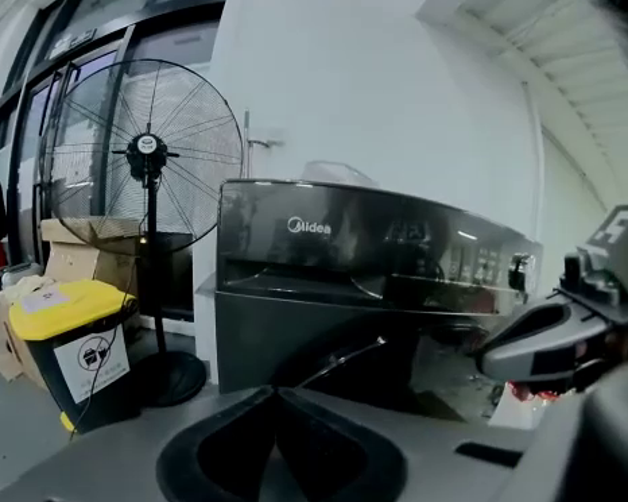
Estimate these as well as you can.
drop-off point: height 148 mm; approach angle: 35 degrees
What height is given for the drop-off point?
148 mm

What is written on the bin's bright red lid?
The bin's lid is yellow, not red, and any writing on it is too unclear to read.

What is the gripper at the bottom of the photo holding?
It doesn't appear to be holding anything.

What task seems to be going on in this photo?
The gripper seems to be facing a dark front-loading appliance, perhaps to operate it, but the exact task isn't clear.

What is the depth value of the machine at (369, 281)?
Roughly 236 millimeters.

